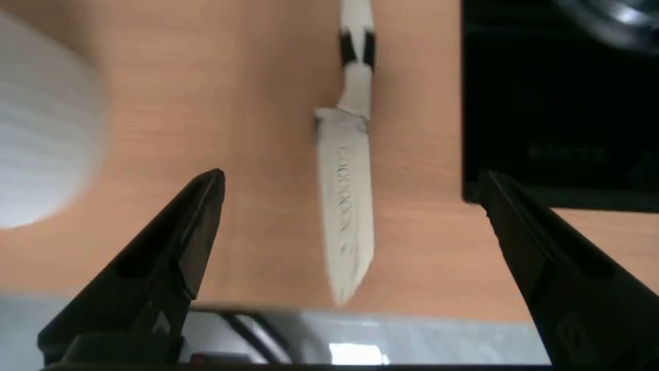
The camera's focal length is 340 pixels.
What's the distance from my viewpoint to the spot at (120, 23)? Answer in a sentence. Judging by eye, the spot at (120, 23) is 33.0 cm from the camera.
Check: the spot at (478, 262) nearer than 50 cm to camera? yes
Which is nearest the camera out of the spot at (58, 133) and the spot at (99, 46)? Answer in a sentence. Of the spot at (99, 46) and the spot at (58, 133), the one nearer the lens is the spot at (58, 133).
is the spot at (650, 224) nearer to camera compared to the spot at (105, 20) yes
What is the depth value of the spot at (101, 135)? Answer in a sentence. The z-distance from the camera to the spot at (101, 135) is 30.2 cm.
